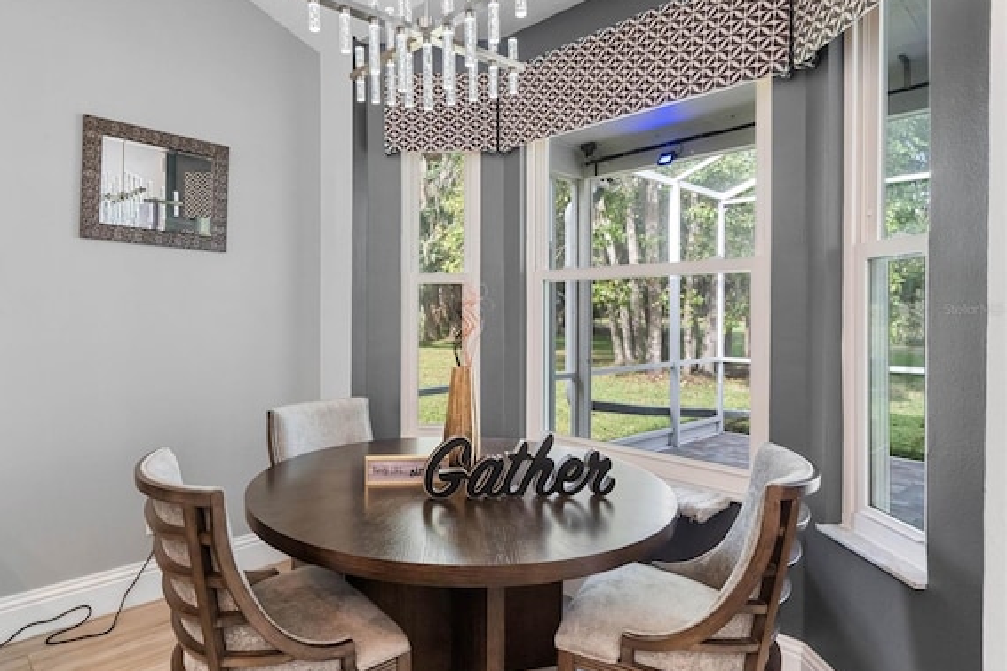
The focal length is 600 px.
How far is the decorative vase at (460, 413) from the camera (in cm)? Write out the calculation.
Endpoints: (468, 366), (472, 452)
Real span ~ 27.3 cm
Apparent span = sqrt((472 - 468)**2 + (452 - 366)**2) = 86 px
Distance = focal length * real span / apparent span = 600 * 27.3 / 86 = 190.5 cm
